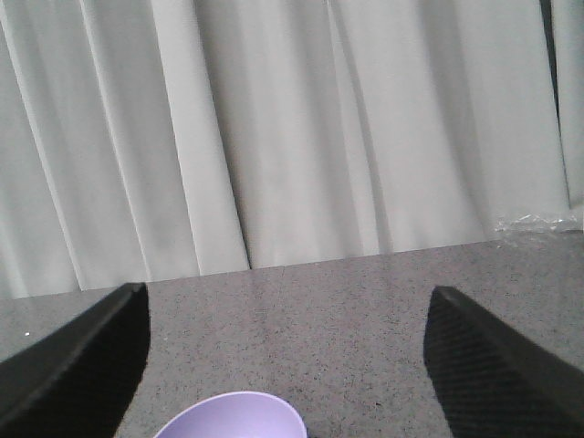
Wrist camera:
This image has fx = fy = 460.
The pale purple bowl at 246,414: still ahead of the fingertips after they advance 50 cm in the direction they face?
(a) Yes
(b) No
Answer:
b
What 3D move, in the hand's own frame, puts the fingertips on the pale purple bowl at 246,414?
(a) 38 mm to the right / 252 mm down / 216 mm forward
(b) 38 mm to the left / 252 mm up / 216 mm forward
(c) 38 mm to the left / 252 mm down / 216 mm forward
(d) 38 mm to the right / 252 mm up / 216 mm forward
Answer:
c
